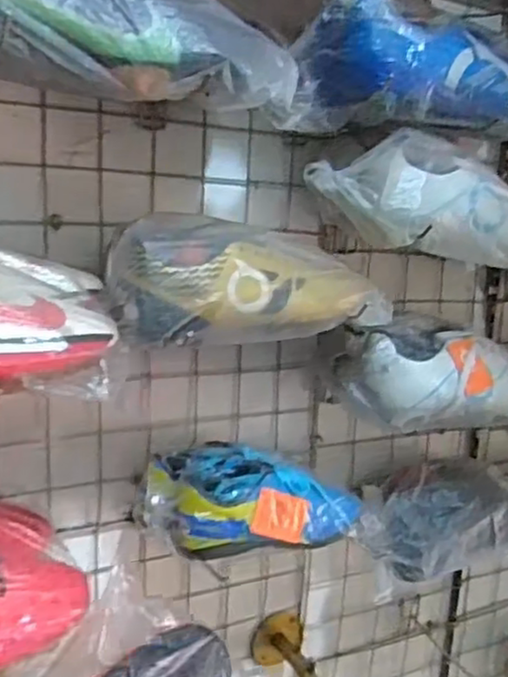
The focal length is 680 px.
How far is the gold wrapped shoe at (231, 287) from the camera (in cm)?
58.2
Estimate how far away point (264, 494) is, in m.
0.63
